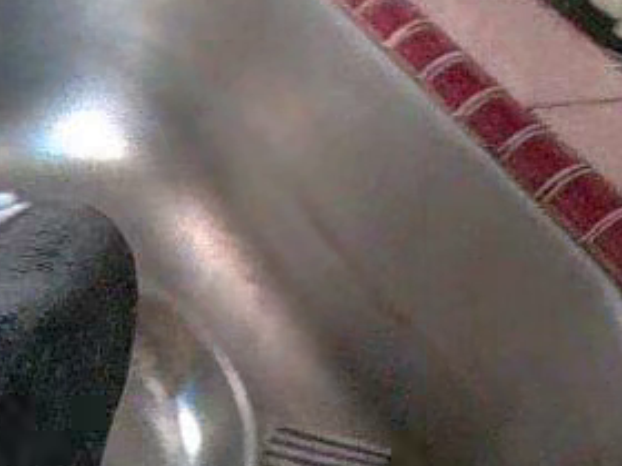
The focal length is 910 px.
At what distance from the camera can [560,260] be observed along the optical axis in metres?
0.250

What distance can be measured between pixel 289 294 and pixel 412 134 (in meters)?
0.093

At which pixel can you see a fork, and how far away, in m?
(323, 453), 0.327 m

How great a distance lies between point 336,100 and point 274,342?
99mm

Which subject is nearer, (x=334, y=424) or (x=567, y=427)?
(x=567, y=427)

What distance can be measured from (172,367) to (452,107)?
5.93 inches

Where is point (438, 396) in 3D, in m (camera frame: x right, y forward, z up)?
(0.043, 0.295, -0.054)

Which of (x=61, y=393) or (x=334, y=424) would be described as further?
(x=334, y=424)

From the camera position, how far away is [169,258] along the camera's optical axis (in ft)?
1.261

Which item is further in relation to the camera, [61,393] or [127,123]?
[127,123]

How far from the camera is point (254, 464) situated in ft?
1.036

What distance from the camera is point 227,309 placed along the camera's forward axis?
1.205 ft

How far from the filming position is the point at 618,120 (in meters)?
0.291

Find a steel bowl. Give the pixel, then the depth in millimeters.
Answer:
[167, 451], 321 millimeters

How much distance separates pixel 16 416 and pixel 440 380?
23.5cm

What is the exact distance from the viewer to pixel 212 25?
0.363 meters

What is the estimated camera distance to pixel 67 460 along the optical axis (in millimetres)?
82

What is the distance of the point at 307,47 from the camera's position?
330 mm

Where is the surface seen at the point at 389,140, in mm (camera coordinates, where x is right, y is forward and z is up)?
(27, 302, 31)
